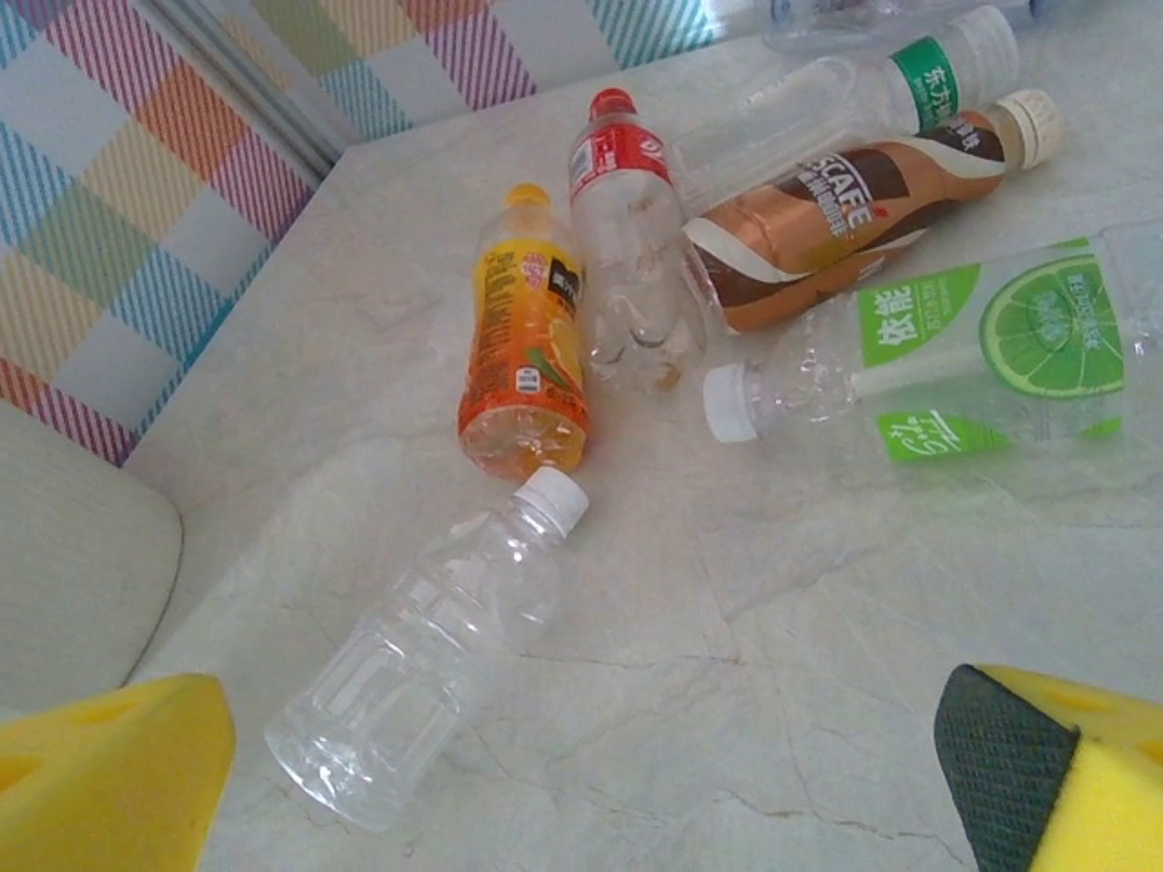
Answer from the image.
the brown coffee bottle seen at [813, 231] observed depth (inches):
11.8
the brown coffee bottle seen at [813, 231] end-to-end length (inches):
6.4
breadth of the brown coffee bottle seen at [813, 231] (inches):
1.9
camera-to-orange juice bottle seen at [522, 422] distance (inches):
13.1
